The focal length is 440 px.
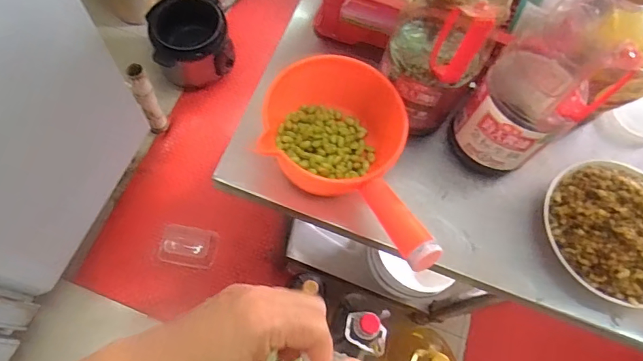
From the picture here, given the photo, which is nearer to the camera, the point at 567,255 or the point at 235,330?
the point at 235,330

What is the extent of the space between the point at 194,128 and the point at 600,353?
4.555 ft

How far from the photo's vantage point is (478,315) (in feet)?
4.86

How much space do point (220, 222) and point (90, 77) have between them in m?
0.62

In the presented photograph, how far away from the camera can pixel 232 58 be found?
4.682 ft

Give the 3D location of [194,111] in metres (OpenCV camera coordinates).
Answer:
(-0.432, -0.236, 1.465)

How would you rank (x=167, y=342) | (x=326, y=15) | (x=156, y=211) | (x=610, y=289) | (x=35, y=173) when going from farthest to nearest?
(x=156, y=211)
(x=35, y=173)
(x=326, y=15)
(x=610, y=289)
(x=167, y=342)

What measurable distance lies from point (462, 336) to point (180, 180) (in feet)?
3.19

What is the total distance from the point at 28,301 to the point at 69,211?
0.21 m

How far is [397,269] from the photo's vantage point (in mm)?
1090

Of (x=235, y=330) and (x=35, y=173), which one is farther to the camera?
(x=35, y=173)

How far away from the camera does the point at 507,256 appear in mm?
584

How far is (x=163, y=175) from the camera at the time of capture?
140.4cm

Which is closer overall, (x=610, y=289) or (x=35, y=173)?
(x=610, y=289)

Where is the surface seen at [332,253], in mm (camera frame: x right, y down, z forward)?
(26, 191, 1176)

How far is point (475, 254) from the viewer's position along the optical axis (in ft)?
1.89

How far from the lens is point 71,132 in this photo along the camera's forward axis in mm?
891

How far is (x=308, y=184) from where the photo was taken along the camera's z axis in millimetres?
519

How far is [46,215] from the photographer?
90.9cm

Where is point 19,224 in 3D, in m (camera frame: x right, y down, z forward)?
(-0.600, 0.087, 0.835)

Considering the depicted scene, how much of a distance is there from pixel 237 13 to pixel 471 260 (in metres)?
1.40

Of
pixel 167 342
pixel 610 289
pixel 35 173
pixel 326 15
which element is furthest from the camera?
pixel 35 173

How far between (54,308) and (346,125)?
885mm
